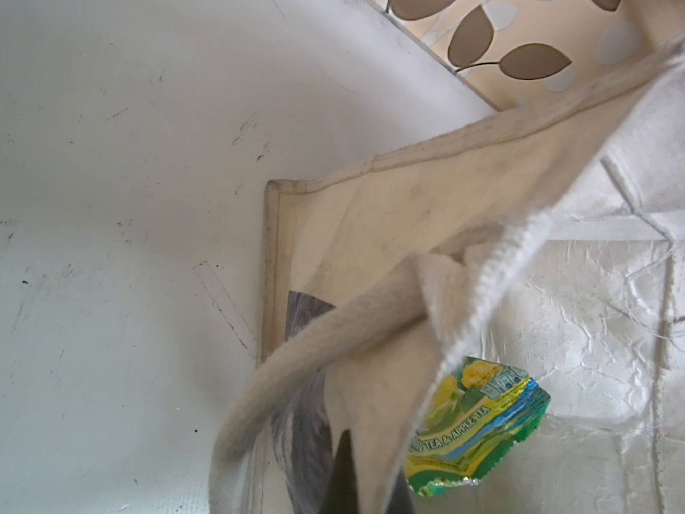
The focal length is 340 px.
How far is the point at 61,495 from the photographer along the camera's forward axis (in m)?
0.222

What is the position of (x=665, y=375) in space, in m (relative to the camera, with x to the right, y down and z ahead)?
(0.235, 0.080, 0.229)

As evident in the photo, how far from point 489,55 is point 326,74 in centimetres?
32.8

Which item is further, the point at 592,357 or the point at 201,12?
the point at 201,12

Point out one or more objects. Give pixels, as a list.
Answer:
- bag [411,200]

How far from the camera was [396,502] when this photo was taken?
67 millimetres

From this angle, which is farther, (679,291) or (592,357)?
(592,357)

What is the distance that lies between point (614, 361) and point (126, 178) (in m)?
0.390

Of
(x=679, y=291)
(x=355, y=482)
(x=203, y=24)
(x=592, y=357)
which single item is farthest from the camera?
(x=203, y=24)

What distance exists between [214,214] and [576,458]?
13.73 inches

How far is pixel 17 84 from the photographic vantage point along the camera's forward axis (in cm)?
24.8

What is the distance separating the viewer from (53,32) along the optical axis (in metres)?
0.264

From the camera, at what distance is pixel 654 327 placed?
22.1 cm

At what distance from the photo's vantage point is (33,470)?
0.715 feet

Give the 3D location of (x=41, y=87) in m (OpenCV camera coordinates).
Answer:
(-0.206, -0.109, 0.254)

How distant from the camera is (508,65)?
1.856 ft

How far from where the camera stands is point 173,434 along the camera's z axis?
0.846 ft
